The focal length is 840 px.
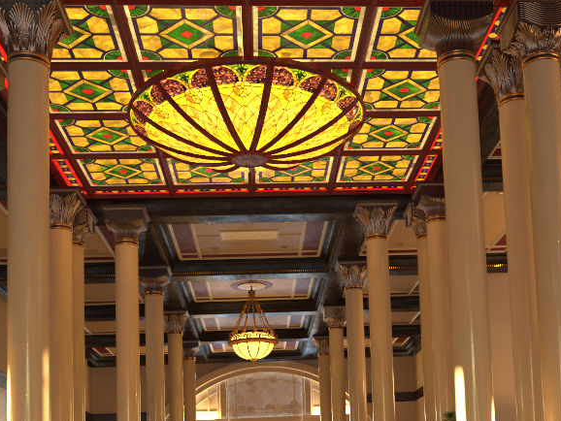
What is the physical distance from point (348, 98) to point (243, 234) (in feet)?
19.5

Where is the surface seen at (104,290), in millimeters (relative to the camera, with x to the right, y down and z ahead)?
(-4041, 1850, 19868)

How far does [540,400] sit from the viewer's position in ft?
26.6

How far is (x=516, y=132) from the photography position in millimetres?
9002

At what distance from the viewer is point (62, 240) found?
12.6 m

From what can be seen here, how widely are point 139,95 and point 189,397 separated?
15100mm

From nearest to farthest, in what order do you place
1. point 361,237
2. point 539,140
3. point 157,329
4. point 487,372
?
point 487,372
point 539,140
point 361,237
point 157,329

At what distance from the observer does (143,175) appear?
13193mm

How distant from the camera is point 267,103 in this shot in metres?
10.2

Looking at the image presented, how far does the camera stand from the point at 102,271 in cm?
1764

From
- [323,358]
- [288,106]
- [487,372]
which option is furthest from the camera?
[323,358]

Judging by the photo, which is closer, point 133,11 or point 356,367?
point 133,11

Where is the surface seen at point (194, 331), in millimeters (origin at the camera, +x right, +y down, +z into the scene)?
(-2358, 3294, 23402)

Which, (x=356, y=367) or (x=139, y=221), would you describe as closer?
(x=139, y=221)

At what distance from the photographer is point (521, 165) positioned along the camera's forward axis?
29.1 ft

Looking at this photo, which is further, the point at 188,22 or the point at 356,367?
the point at 356,367

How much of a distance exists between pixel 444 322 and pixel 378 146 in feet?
8.89

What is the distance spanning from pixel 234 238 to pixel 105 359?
13728 mm

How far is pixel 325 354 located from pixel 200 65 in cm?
1585

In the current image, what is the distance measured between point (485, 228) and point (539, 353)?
818 cm

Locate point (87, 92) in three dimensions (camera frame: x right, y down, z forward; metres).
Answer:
(-2.27, -1.32, 10.71)

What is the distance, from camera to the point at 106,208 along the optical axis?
13505 mm

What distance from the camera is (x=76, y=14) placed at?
9.15 meters
